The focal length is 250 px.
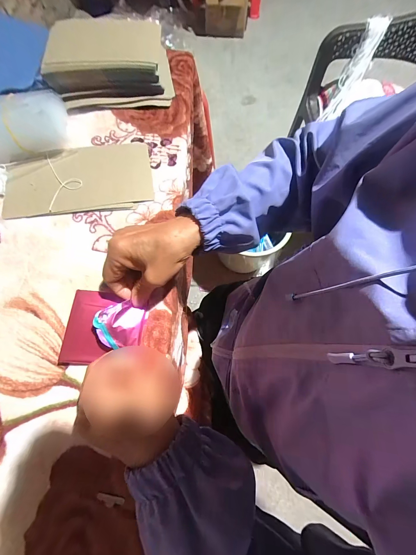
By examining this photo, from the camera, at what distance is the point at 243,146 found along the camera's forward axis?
4.806 ft

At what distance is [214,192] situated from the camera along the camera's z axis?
28.4cm

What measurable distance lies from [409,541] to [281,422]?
0.111 meters

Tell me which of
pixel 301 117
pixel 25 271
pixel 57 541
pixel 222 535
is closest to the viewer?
pixel 222 535

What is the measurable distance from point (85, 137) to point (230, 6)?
200.7cm

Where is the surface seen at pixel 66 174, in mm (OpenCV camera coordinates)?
(-211, -154, 372)

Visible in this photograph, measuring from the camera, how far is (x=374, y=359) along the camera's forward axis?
0.469 feet

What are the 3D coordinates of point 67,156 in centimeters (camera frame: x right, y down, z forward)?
(-21.5, -18.5, 38.3)

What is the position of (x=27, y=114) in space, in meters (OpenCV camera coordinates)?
(-0.241, -0.218, 0.332)

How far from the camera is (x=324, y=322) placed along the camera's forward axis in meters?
0.193

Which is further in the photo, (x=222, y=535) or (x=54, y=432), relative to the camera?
(x=54, y=432)

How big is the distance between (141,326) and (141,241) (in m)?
0.107

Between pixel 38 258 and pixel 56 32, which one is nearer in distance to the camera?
pixel 38 258

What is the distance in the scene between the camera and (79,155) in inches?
15.19

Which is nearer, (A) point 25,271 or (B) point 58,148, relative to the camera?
(A) point 25,271

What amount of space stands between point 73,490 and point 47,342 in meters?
0.155

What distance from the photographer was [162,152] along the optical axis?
0.402 m

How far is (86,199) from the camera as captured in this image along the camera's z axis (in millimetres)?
359

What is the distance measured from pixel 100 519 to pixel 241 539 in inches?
5.91

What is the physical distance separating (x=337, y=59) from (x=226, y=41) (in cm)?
113.8

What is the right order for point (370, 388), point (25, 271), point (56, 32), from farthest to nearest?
1. point (56, 32)
2. point (25, 271)
3. point (370, 388)

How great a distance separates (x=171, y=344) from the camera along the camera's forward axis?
12.43 inches

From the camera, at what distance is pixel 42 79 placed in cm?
40.8
